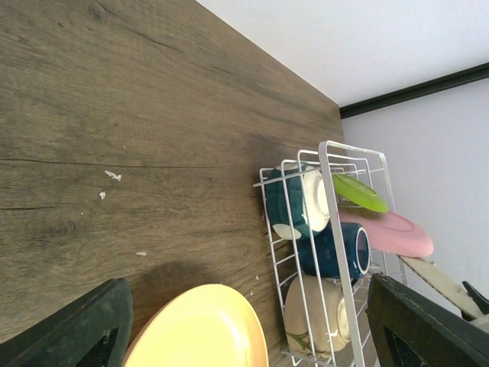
The gripper backs away from the dark blue mug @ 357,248 by moving to the left.
The tan plate @ 209,326, when compared with the dark blue mug in the photo, sits on the left.
The tan plate @ 209,326 is the target; the vertical direction the dark blue mug needs to travel in the image is down.
